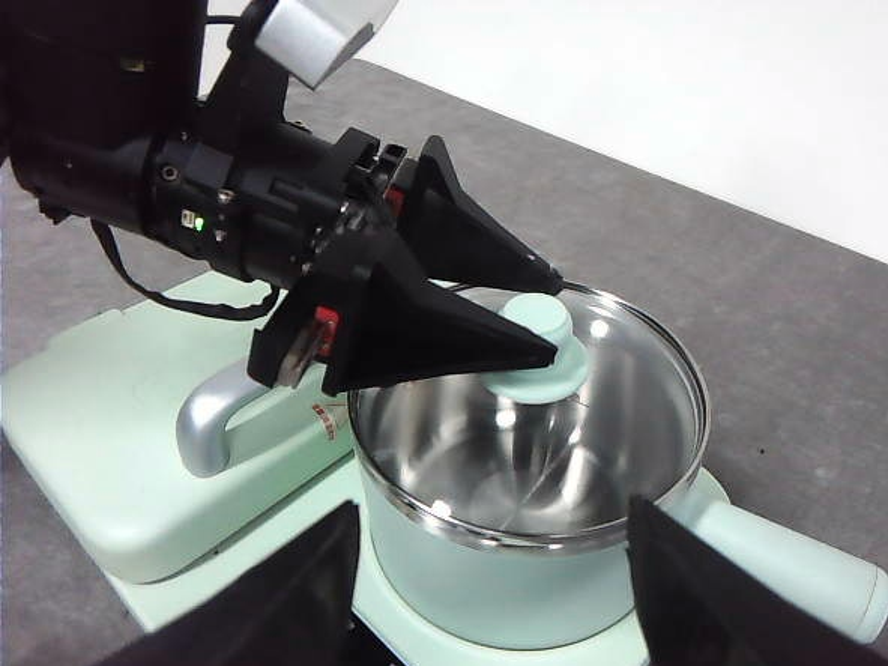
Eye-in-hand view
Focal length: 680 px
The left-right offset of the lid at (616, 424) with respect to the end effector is 0.06 m to the right.
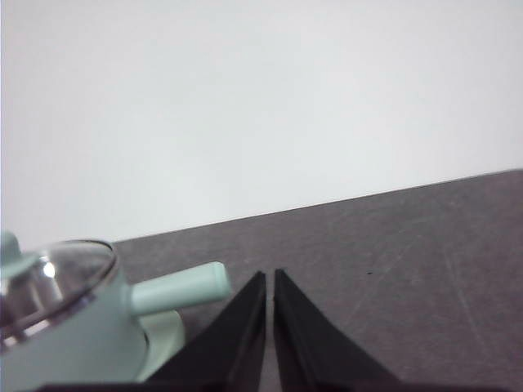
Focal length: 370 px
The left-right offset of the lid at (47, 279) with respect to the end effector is 0.19 m to the left.
